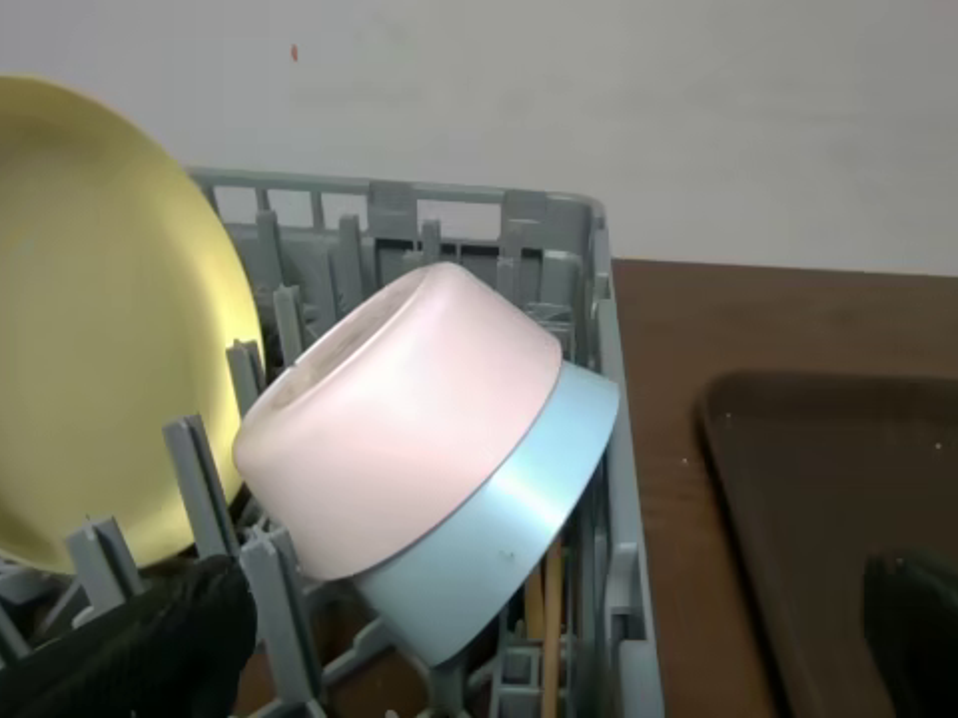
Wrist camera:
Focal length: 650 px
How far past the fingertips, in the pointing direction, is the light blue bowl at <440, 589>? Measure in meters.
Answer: 0.067 meters more.
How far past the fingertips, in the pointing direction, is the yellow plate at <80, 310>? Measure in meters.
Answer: 0.173 meters more.
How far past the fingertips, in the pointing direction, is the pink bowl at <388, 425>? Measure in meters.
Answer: 0.082 meters more.
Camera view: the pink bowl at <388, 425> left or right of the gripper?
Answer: Looks like left.
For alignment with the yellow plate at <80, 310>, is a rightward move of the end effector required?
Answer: nope
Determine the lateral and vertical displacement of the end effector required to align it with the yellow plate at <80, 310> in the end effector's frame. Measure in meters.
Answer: You'd move 0.191 meters left and 0.025 meters down.
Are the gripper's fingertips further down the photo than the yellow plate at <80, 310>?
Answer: Yep.
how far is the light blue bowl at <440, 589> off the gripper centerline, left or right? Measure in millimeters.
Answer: 31 millimeters left or so.
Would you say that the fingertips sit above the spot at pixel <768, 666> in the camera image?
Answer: Yep.
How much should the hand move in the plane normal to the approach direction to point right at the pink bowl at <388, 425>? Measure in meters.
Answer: The gripper should go 0.044 meters left and 0.023 meters down.
